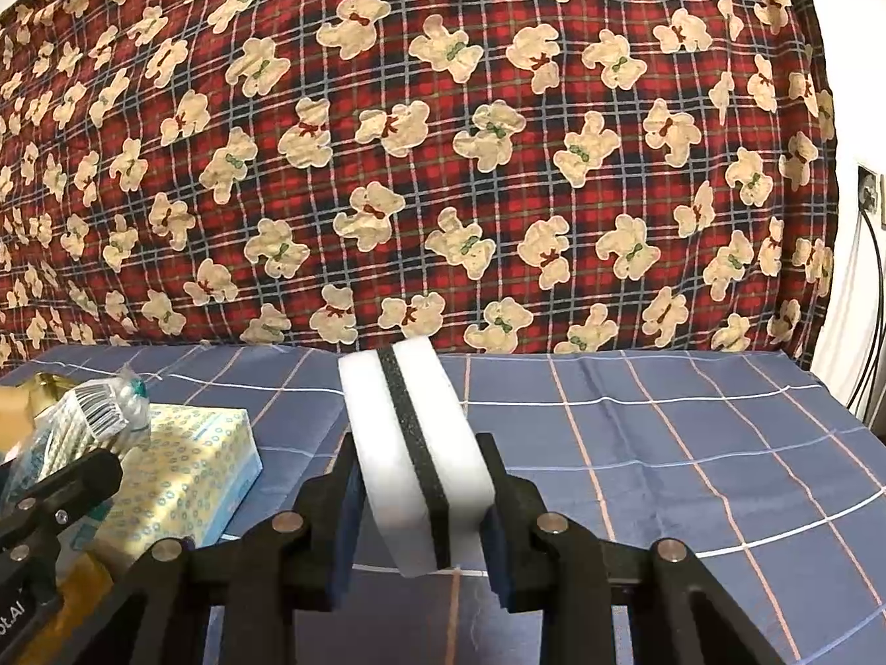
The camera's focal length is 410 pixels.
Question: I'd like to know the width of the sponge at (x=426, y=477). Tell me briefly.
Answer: My estimate is 2.7 cm.

